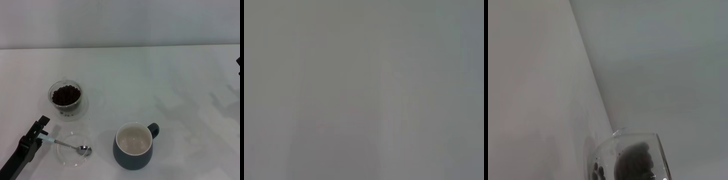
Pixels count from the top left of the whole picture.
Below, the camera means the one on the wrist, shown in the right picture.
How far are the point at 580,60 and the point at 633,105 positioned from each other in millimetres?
178

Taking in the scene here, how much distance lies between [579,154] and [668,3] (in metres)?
0.318

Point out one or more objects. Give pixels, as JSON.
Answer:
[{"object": "glass", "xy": [633, 163]}]

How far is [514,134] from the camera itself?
138 mm

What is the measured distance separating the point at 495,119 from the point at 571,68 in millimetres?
198

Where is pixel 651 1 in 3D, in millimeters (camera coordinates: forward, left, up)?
(451, -74, 152)

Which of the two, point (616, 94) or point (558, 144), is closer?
point (558, 144)

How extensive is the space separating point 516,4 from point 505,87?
7.9 centimetres

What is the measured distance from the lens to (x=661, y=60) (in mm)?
497

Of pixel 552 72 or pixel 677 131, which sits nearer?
pixel 552 72

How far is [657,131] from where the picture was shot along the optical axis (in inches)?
22.02

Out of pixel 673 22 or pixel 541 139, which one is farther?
pixel 673 22

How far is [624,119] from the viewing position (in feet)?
1.798

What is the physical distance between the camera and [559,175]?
0.185 m

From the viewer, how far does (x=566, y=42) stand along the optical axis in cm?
33.1

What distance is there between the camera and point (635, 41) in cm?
48.1

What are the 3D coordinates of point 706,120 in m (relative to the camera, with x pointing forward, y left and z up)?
(0.553, -0.206, -0.064)

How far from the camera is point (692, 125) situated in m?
0.557
